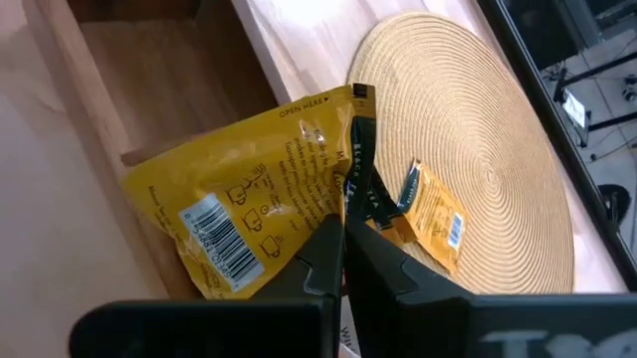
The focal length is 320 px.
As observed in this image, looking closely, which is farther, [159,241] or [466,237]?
[466,237]

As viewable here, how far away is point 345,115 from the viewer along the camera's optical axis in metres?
0.108

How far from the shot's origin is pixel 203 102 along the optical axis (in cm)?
17.6

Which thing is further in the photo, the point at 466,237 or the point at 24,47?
the point at 466,237

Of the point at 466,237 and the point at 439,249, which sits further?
the point at 466,237

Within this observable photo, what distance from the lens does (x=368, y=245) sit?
81 millimetres

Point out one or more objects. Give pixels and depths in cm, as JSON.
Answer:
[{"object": "yellow tea sachet", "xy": [250, 200], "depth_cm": 10.7}]

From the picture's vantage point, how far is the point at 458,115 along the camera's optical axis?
1.057 feet

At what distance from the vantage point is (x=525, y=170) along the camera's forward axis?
37.4 centimetres

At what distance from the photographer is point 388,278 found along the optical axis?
65 mm

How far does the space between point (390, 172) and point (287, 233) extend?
0.151 meters

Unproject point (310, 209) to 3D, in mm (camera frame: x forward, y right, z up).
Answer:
(109, -2, -10)

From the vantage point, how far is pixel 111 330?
33 mm

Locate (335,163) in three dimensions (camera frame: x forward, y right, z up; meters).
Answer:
(0.105, 0.006, 0.005)

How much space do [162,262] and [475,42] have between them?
40.5cm

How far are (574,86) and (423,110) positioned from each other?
362.3cm

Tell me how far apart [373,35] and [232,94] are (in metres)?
0.152

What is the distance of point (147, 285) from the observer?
14.1 cm
